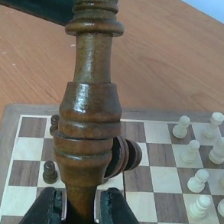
> How far does the dark pawn at (51,171) lie from the point of view of this shot? Tell me briefly.
It's roughly 0.291 meters from the lens.
> How far does pixel (160,79) lie from the point of view of this shot? Tell me briefly.
It's roughly 0.468 meters from the lens.
> How far does pixel (137,134) lie from the point of view of this shot? Tell me briefly.
It's roughly 0.359 meters from the lens.
